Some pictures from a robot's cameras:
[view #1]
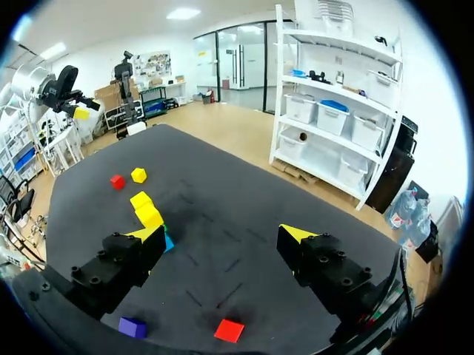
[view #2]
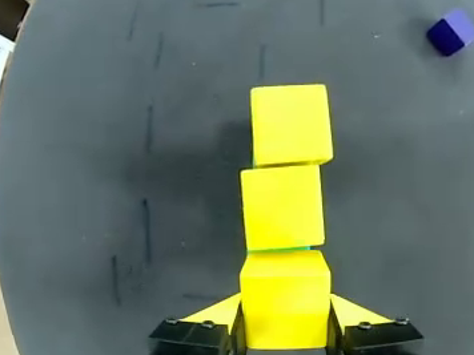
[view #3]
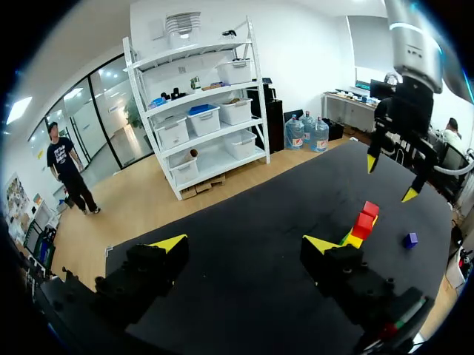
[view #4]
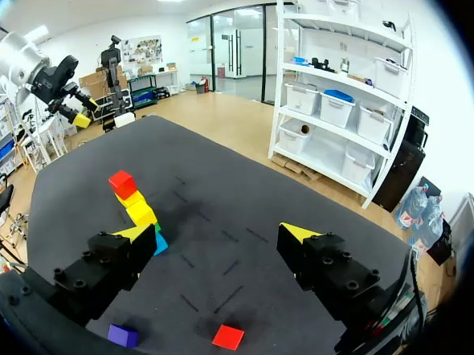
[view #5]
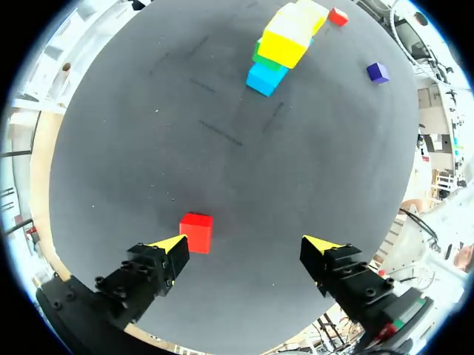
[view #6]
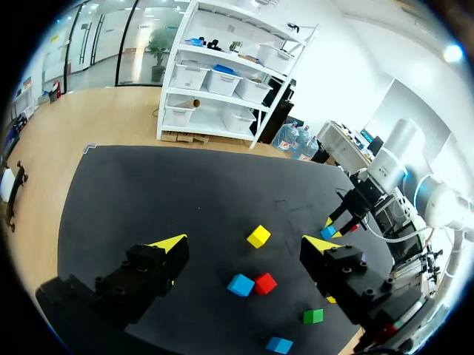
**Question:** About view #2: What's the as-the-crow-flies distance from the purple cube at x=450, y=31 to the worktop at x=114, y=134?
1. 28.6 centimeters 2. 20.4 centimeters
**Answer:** 1

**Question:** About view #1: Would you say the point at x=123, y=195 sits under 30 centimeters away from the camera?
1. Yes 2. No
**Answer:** 2

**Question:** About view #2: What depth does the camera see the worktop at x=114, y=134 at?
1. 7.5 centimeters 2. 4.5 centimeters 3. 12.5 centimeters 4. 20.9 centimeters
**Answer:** 4

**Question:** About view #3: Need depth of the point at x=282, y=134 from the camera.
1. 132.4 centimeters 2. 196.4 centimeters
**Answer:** 2

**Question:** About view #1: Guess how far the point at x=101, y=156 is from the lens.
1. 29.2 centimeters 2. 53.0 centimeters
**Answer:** 2

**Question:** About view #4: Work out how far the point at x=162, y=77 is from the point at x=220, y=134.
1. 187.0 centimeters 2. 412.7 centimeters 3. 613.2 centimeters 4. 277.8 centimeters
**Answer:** 4

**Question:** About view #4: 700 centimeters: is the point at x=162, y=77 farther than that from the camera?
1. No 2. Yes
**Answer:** 1

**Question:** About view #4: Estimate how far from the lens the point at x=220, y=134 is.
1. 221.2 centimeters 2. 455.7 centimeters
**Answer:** 1

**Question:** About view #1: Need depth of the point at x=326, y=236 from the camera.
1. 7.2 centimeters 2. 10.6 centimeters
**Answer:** 1

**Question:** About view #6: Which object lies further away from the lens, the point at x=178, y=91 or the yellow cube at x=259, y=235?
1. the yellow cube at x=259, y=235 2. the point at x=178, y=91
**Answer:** 2

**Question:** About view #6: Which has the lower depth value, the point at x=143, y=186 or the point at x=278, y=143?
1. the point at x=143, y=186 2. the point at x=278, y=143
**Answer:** 1

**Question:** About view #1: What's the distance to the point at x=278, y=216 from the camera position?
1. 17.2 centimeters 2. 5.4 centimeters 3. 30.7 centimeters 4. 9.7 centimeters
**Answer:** 3

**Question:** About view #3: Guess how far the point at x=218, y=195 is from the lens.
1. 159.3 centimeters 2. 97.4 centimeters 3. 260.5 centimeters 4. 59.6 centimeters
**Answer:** 1

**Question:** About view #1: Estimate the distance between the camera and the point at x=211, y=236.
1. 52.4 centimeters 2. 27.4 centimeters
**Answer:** 2

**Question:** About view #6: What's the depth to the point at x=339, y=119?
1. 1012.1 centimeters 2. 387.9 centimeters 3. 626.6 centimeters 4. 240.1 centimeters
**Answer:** 4

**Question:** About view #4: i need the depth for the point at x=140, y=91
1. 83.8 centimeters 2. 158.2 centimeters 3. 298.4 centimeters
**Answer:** 3

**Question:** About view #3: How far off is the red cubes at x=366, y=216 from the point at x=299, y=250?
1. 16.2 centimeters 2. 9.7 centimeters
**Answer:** 1

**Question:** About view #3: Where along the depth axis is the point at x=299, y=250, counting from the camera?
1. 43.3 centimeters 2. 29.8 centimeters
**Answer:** 2

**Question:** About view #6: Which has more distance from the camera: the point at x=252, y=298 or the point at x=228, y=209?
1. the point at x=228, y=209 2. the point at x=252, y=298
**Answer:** 1

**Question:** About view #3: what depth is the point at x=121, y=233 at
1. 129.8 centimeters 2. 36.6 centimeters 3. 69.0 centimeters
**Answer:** 1

